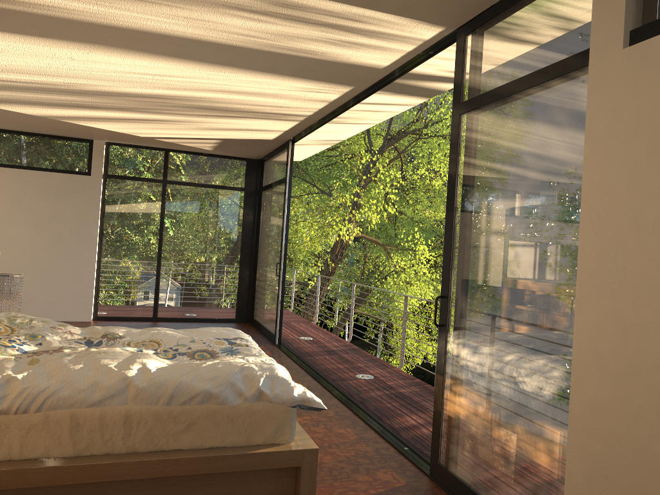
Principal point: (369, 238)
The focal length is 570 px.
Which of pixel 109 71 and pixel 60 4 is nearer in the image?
pixel 60 4

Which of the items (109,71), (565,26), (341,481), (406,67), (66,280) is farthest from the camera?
(66,280)

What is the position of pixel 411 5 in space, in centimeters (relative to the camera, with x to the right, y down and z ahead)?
(20, -113, 275)

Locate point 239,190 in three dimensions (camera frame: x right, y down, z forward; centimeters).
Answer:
(-196, -73, 857)

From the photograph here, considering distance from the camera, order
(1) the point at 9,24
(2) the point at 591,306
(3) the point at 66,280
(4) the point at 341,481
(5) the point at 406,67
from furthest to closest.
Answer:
1. (3) the point at 66,280
2. (5) the point at 406,67
3. (4) the point at 341,481
4. (1) the point at 9,24
5. (2) the point at 591,306

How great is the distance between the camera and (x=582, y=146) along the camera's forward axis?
86.0 inches

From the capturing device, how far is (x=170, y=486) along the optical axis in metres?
2.53

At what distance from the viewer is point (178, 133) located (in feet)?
19.1

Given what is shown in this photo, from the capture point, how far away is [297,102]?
4800 mm

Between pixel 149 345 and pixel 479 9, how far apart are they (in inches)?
103

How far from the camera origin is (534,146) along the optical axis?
8.08 ft

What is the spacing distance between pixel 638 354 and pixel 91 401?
85.8 inches

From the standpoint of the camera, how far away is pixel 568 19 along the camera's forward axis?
2.31 metres

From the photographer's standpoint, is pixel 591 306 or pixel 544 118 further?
pixel 544 118

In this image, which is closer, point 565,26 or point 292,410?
point 565,26

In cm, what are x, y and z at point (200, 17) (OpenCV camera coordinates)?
(-80, -105, 269)

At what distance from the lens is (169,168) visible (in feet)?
26.9

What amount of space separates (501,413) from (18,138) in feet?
24.6

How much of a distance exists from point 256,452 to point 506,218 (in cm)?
157

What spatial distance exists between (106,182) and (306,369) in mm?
4356

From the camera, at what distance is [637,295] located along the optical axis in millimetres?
1857

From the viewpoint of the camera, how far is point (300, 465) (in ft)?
8.75

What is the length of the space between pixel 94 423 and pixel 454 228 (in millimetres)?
1939
